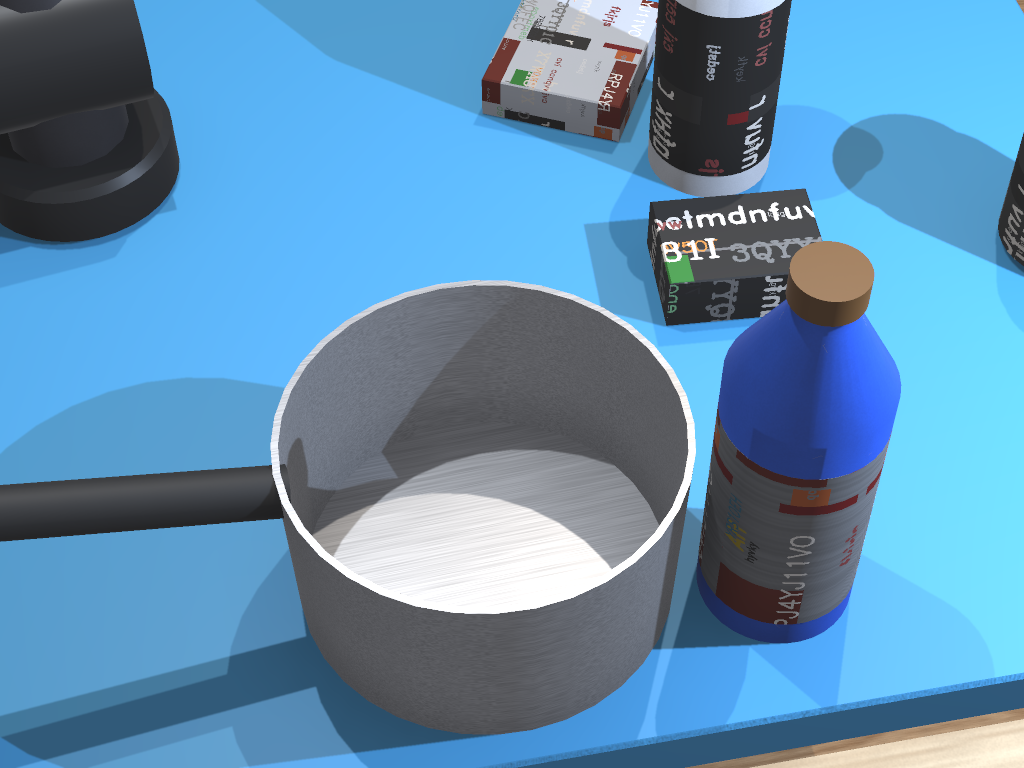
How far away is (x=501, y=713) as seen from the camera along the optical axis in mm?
723

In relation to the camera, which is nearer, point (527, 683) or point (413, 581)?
point (527, 683)

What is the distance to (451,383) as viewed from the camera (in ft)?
2.672

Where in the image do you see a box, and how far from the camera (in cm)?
(572, 64), 97.0 cm

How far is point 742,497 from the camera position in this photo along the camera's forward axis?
0.701 meters

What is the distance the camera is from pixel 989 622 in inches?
30.33

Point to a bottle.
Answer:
(797,453)

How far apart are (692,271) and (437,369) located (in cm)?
14.2

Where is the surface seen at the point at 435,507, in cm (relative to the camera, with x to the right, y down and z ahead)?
(-3.4, 5.6, 80.6)

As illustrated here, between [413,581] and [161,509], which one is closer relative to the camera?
[161,509]

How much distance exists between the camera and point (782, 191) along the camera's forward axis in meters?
0.898

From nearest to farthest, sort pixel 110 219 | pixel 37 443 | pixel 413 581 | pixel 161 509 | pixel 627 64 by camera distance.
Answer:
pixel 161 509
pixel 413 581
pixel 37 443
pixel 110 219
pixel 627 64

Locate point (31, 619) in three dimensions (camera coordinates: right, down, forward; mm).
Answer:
(-208, 102, 774)

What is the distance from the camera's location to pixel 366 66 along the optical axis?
100.9 cm

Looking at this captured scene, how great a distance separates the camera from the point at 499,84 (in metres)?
0.962

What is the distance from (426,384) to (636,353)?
0.107 meters

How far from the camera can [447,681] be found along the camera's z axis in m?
0.705

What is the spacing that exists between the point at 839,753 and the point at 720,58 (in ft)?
1.487

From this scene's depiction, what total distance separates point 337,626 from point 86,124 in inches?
12.59
